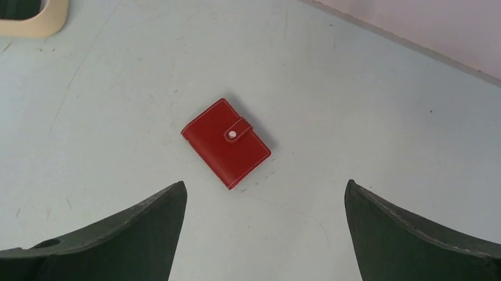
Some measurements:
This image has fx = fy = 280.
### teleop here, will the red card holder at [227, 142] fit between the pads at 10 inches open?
Yep.

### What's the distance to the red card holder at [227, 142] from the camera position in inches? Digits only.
14.9

